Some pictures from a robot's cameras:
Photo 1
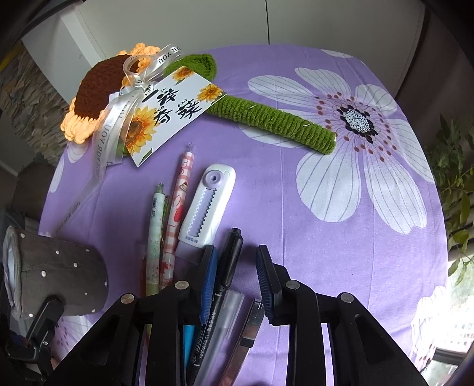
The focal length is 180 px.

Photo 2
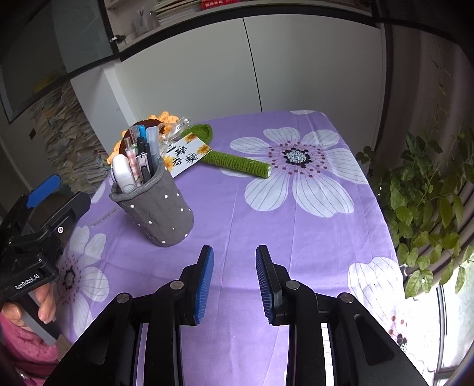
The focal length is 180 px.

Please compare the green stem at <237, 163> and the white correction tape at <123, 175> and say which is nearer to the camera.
The white correction tape
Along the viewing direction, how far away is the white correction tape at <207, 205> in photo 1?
13.4 cm
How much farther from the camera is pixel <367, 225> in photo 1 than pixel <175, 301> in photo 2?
5.4 cm
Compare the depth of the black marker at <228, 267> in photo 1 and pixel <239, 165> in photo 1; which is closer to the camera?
The black marker at <228, 267> in photo 1
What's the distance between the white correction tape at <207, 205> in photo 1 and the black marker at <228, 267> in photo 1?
4.7 cm
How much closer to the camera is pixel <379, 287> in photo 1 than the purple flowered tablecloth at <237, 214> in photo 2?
14.2 cm
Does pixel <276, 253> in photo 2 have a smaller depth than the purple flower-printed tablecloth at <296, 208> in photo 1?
No
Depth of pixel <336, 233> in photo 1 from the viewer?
12.6 cm
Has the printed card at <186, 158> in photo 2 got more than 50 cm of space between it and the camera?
No
